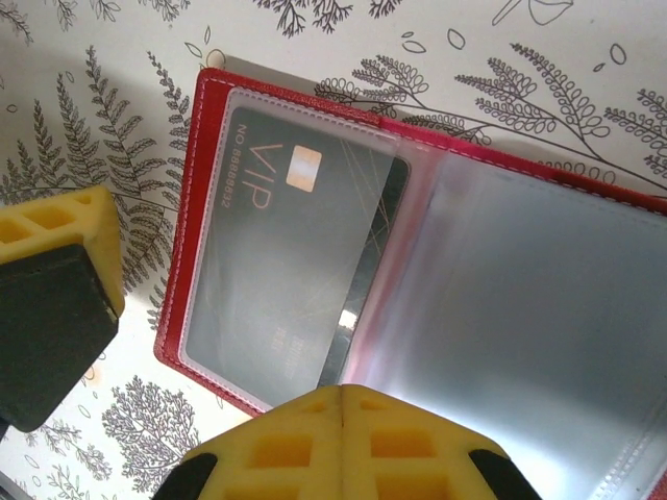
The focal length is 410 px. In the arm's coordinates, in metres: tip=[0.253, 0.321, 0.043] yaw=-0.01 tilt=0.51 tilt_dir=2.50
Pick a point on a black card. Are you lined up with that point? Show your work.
Black card: pixel (304, 203)
Going straight down, the gripper lands at: (376, 362)
Error right in the picture: about -0.018 m
Error up in the picture: about 0.045 m
Picture right, in the arm's axes = (cos(yaw), sin(yaw)) = (cos(-0.01), sin(-0.01)) = (1.000, -0.010)
Picture up, in the arm's axes = (-sin(yaw), cos(yaw)) = (0.010, 1.000)
Move = error right * picture right + error up * picture up = -0.018 * (1.000, -0.010) + 0.045 * (0.010, 1.000) = (-0.018, 0.045) m
New position = tip + move = (0.253, 0.321) + (-0.018, 0.045) = (0.235, 0.366) m
Distance to move = sqrt((-0.018)^2 + 0.045^2) = 0.048 m
Lined up (within 0.02 m)? 0.048 >= 0.02, so no
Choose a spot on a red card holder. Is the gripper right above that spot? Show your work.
Red card holder: pixel (216, 83)
Going straight down, the gripper lands at: (376, 362)
Error right in the picture: about -0.050 m
Error up in the picture: about 0.081 m
Picture right, in the arm's axes = (cos(yaw), sin(yaw)) = (cos(-0.01), sin(-0.01)) = (1.000, -0.010)
Picture up, in the arm's axes = (-sin(yaw), cos(yaw)) = (0.010, 1.000)
Move = error right * picture right + error up * picture up = -0.050 * (1.000, -0.010) + 0.081 * (0.010, 1.000) = (-0.049, 0.082) m
New position = tip + move = (0.253, 0.321) + (-0.049, 0.082) = (0.204, 0.403) m
Distance to move = sqrt((-0.049)^2 + 0.082^2) = 0.096 m
Lined up (within 0.02 m)? 0.096 >= 0.02, so no
